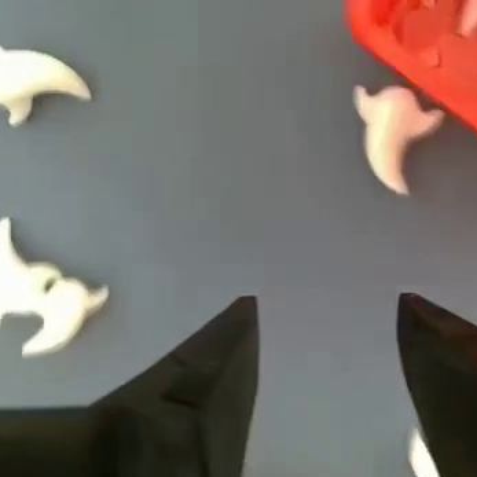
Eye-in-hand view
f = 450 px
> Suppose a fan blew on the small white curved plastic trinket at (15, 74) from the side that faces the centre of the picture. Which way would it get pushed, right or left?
left
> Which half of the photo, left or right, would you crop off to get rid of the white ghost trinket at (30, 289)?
left
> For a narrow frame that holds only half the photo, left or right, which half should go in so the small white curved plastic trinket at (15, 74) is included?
left
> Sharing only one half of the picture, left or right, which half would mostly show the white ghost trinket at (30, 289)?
left
